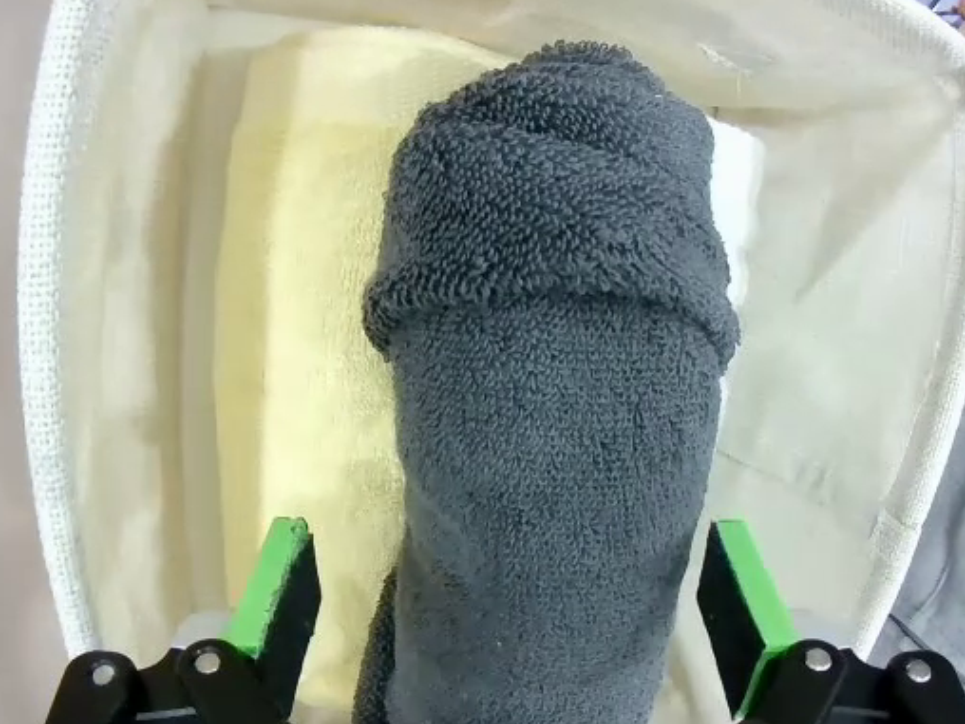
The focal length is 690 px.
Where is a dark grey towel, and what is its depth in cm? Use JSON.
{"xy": [548, 470], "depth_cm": 11.7}
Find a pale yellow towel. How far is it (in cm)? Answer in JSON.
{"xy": [302, 278], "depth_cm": 16.4}
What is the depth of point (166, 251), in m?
0.210
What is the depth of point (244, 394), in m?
0.176
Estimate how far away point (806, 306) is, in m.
0.231
